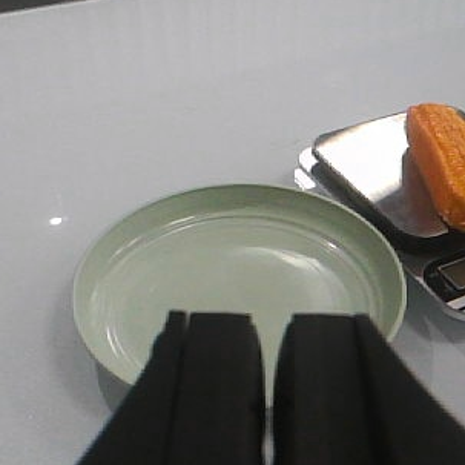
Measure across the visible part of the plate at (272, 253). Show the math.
Real size ≈ 19.8 cm
Edges: (78, 268), (403, 311)
Size in pixels = √((403 − 78)² + (311 − 268)²) = 328 px
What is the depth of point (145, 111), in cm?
69.7
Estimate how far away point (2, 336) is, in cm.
45.8
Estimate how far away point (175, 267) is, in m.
0.495
